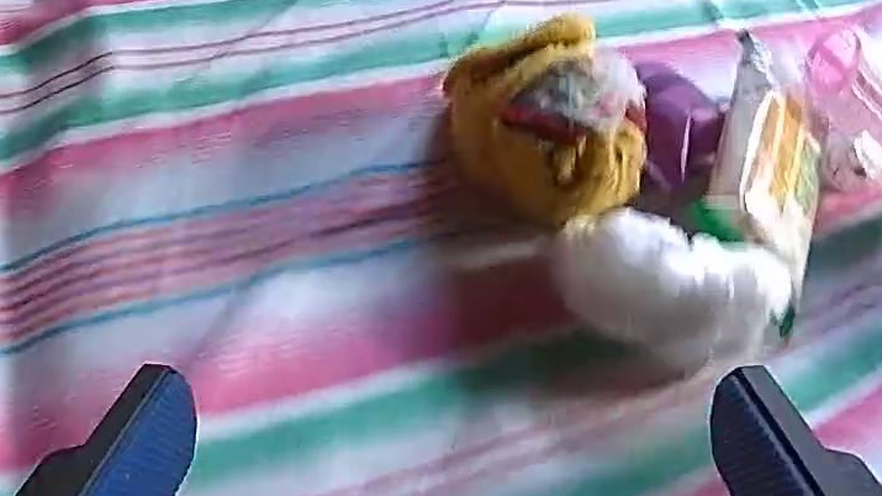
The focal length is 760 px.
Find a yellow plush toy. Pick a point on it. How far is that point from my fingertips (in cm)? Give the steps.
Where the fingertips would meet: at (450, 356), depth: about 13.1 cm
Yellow plush toy: at (545, 115), depth: about 22.3 cm
Forward = object depth - fingertip depth = 22.3 - 13.1 = 9.2 cm
Right of the fingertips: about 2.8 cm
Down from the fingertips: about -4.8 cm
Distance = sqrt(forward^2 + right^2 + down^2) = sqrt(9.2^2 + 2.8^2 + (-4.8)^2) = 10.7 cm
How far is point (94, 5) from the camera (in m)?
0.287
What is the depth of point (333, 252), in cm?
23.8
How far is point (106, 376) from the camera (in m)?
0.198
